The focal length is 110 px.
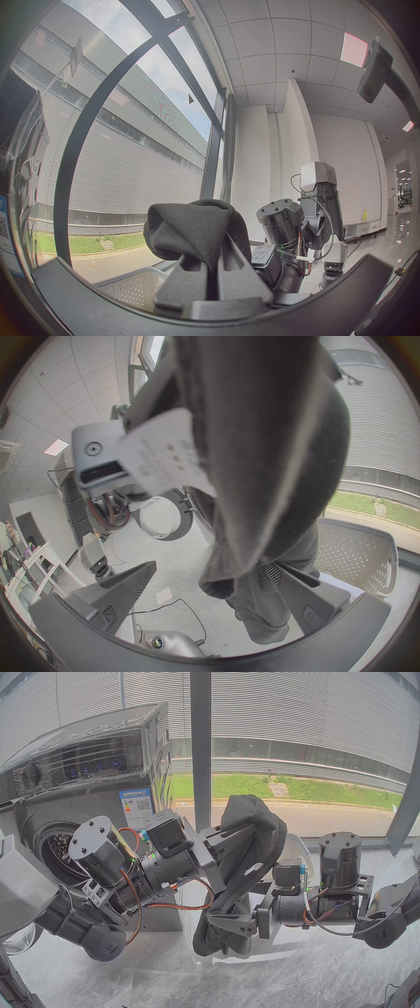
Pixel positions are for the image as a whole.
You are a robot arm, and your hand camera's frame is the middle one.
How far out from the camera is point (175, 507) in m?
0.712

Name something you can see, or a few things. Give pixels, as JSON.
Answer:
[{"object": "cable", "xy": [192, 610]}, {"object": "cloth", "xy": [262, 445]}, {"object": "basket", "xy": [354, 555]}]
